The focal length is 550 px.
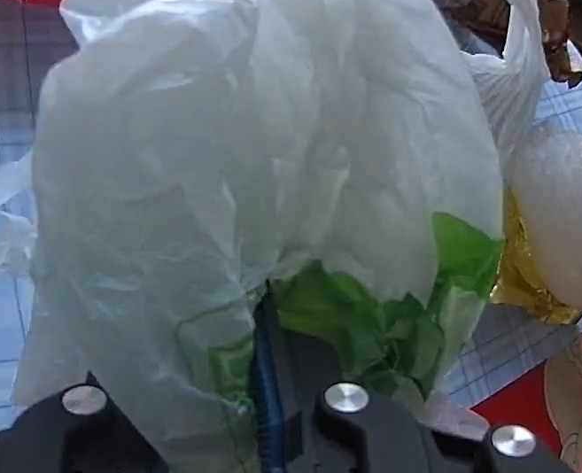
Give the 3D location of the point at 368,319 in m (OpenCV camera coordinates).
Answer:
(0.015, 0.016, 0.104)

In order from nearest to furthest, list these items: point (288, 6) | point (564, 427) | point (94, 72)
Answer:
1. point (94, 72)
2. point (288, 6)
3. point (564, 427)

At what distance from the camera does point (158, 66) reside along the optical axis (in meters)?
0.069

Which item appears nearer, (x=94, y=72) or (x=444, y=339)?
(x=94, y=72)

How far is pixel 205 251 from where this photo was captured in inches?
3.00

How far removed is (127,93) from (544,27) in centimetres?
29.1

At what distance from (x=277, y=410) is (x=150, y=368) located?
2.0 cm

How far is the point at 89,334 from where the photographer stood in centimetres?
7.4

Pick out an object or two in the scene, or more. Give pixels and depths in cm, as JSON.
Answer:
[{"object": "plastic bag", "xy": [262, 125], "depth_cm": 8.4}]

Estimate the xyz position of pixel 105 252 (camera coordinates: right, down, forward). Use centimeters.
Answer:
(-2.5, 0.2, 7.3)

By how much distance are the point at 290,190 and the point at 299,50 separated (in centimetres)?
2.5

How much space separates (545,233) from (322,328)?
0.712 feet

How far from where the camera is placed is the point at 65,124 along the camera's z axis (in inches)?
2.68

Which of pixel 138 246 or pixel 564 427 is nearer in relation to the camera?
pixel 138 246

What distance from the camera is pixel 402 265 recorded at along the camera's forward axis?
10.4cm

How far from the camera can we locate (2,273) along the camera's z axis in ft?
0.566

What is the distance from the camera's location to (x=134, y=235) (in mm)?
73

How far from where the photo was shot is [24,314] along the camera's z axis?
0.175 metres
